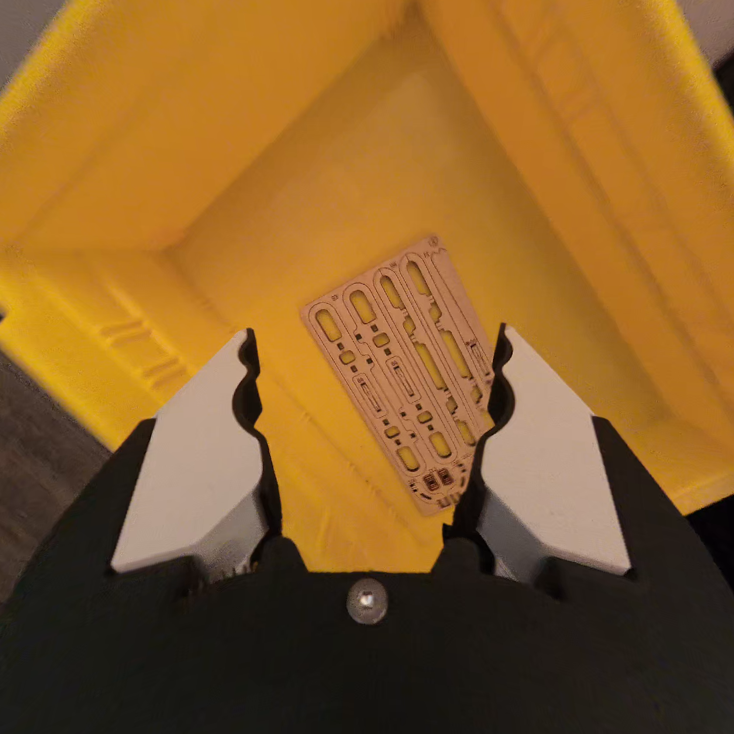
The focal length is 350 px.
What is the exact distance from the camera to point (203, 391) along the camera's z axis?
0.320 feet

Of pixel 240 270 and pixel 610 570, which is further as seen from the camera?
pixel 240 270

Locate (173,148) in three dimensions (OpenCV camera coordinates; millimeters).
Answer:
(-80, -91, 146)

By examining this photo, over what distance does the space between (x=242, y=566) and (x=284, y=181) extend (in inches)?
7.07

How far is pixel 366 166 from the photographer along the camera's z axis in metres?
0.179

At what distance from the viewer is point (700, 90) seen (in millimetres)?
80

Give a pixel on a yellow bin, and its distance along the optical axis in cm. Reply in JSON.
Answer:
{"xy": [240, 128], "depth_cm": 16.0}

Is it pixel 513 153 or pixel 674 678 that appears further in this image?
pixel 513 153

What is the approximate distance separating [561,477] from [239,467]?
0.220 feet

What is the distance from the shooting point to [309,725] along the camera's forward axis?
1.63 inches

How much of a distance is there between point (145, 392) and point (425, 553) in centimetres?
20.6

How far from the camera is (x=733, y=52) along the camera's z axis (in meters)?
0.154

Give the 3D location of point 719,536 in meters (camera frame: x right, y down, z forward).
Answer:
(0.378, 0.181, 0.370)

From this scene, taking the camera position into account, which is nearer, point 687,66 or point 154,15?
point 687,66

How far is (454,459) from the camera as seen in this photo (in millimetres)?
232

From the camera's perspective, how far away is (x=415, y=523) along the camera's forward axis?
25.2cm

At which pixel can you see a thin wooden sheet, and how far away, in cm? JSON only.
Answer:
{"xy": [405, 373], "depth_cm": 21.2}

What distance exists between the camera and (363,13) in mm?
146

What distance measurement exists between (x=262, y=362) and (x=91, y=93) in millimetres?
139
